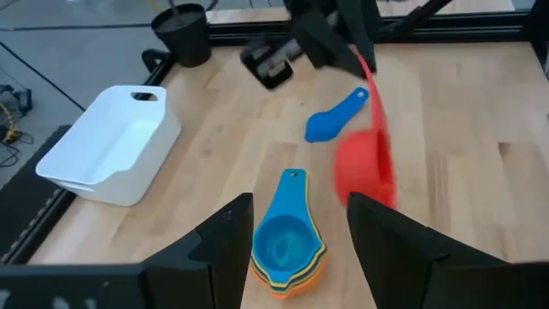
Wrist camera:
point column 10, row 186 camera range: 164cm
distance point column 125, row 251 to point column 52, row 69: 318cm
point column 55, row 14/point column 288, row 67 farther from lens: point column 55, row 14
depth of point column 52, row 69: 267cm
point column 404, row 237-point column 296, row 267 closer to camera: point column 404, row 237
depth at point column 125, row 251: 38cm
